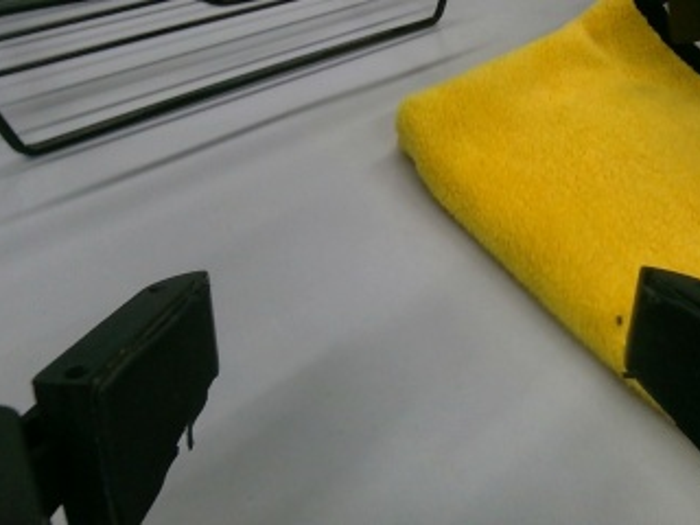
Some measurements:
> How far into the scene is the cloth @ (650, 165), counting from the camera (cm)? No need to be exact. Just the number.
18
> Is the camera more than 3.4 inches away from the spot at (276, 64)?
Yes.
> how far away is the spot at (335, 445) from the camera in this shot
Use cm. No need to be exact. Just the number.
13
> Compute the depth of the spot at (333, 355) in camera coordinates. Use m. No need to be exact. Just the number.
0.14
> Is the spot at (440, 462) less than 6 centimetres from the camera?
No.
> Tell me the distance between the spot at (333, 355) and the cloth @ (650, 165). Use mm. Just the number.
145
